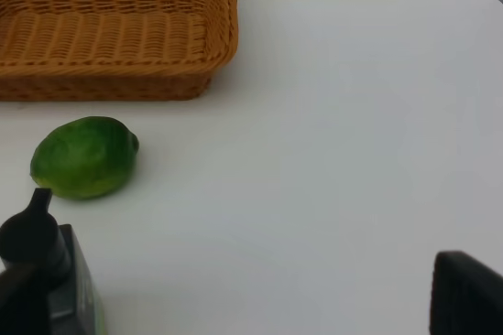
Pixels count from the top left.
Does sliding the dark pump bottle across to the light tan basket at (85,85) bring it closer to the camera or take it farther from the camera?
Answer: farther
Which is it for the dark pump bottle to reach the green fruit at (85,157): farther from the camera, or closer to it?
Answer: farther
On the screen, to get to the dark pump bottle, which vertical direction does the green fruit at (85,157) need to take?
Answer: down
